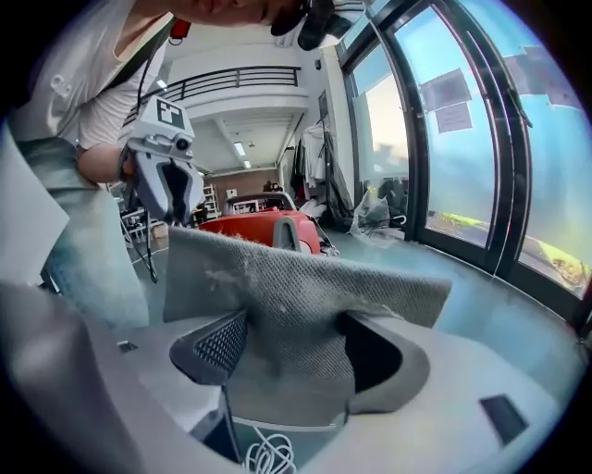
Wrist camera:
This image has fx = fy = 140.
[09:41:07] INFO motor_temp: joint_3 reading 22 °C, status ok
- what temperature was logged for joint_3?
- 22 °C
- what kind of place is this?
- it's an indoor space with a high ceiling, an upper level with a railing and big glass doors.
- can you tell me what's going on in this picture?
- a fisheye view shows a gripper at a piece of grey fabric-like material, while a person holding another gripper device leans in on the left.
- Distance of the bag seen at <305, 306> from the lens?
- 8.0cm
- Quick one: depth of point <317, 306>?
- 8.0cm
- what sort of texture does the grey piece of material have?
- it has a coarse, woven-looking texture with some fuzzy, worn spots.
